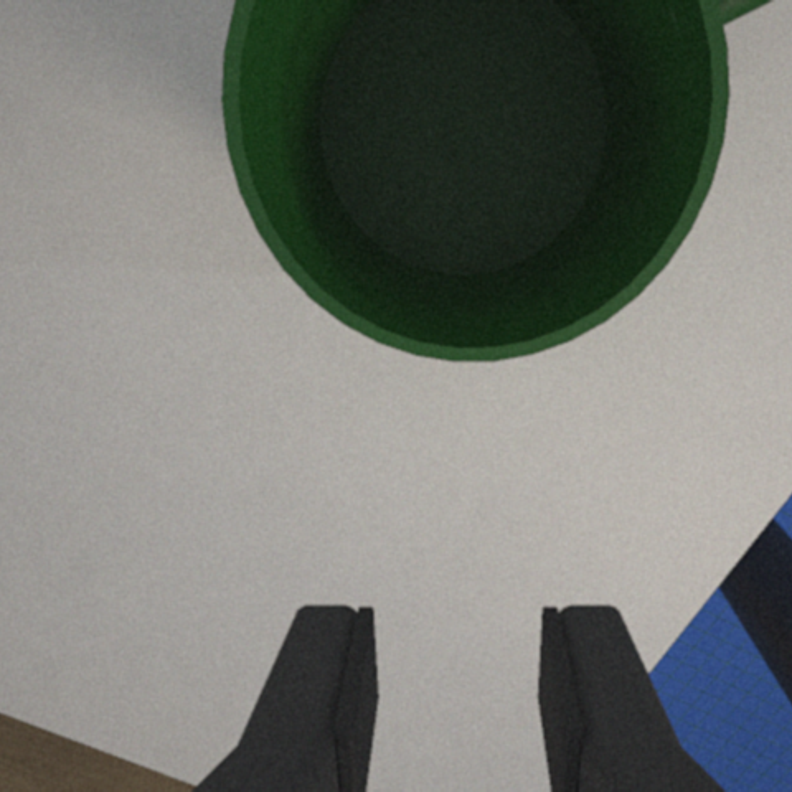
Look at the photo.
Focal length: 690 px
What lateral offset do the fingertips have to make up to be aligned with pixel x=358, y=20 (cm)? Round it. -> 3 cm to the left to line up with pixel x=358, y=20.
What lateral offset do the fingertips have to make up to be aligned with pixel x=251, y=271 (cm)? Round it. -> 7 cm to the left to line up with pixel x=251, y=271.
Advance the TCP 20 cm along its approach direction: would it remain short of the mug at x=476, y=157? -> no
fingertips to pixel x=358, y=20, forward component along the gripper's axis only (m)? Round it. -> About 0.14 m along the axis.
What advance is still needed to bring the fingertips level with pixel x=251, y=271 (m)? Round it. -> Approximately 0.14 m.
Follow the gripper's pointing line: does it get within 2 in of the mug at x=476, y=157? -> no
